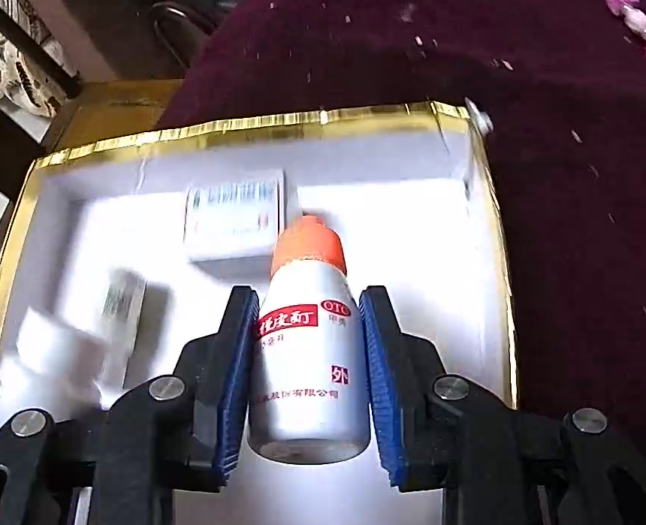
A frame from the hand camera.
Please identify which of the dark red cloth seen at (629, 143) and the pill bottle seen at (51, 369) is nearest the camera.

Going with the pill bottle.

